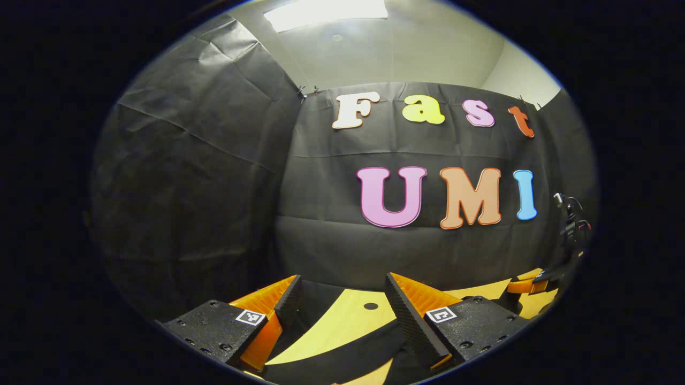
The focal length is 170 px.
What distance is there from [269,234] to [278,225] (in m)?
0.072

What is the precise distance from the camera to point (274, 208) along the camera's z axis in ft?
2.675

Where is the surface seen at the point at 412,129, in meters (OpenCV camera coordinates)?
(0.348, -0.365, 0.732)

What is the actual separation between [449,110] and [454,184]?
483mm

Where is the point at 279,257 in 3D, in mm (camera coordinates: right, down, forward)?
(-331, 376, 793)

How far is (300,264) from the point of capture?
0.754 meters

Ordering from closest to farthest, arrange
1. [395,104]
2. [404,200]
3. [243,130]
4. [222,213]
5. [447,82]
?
[222,213] < [243,130] < [404,200] < [395,104] < [447,82]

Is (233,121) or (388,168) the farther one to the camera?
(388,168)

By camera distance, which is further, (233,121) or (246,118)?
(246,118)

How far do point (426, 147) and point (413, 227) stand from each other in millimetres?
418

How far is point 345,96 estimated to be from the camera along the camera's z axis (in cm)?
90.3

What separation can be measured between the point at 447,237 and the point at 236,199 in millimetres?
832

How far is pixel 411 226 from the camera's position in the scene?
25.54 inches

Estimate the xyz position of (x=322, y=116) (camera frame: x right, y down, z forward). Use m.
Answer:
(-0.118, -0.536, 0.918)

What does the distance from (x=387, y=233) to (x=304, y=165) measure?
567 millimetres

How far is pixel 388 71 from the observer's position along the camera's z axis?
152.0 cm

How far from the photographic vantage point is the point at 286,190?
858 mm

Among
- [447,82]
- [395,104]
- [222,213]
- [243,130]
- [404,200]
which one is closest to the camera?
[222,213]

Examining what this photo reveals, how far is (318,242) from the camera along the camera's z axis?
0.747m

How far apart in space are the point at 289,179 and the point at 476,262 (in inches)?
41.38

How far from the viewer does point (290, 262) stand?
30.36 inches

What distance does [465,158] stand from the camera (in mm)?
616

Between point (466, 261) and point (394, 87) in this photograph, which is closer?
point (466, 261)
